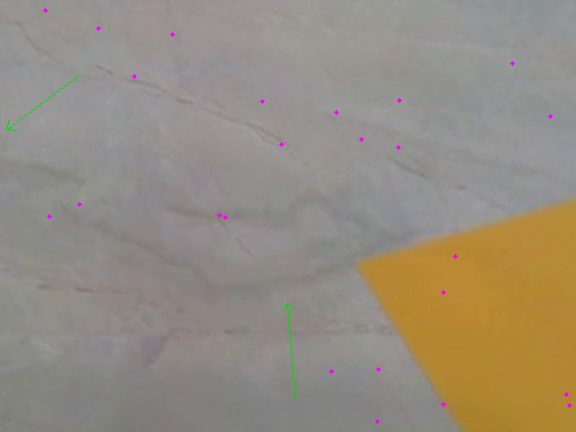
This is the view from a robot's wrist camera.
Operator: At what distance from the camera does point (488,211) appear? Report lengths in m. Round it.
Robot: 0.24 m
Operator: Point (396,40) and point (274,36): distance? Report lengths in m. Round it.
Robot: 0.04 m
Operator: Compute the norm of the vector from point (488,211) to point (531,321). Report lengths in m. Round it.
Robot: 0.04 m
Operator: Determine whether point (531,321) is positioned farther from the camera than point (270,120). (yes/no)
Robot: no
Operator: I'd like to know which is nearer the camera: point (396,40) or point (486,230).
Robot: point (486,230)
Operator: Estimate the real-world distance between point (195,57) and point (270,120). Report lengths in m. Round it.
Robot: 0.04 m
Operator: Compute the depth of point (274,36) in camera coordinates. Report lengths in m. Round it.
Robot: 0.28 m
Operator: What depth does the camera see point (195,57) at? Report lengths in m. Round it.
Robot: 0.27 m
